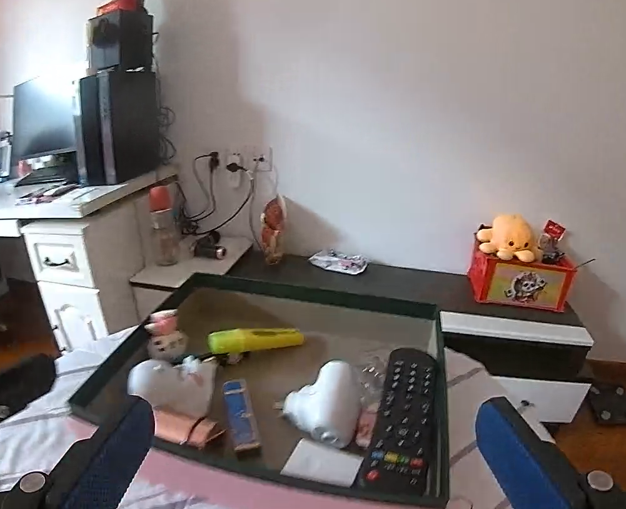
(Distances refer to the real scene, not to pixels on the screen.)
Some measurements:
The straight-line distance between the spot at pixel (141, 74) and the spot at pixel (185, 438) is 1.244 m.
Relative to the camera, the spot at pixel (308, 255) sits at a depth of 1.408 m.
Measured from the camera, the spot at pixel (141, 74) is 1.106 m away.
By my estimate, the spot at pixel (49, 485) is 0.058 m from the camera.
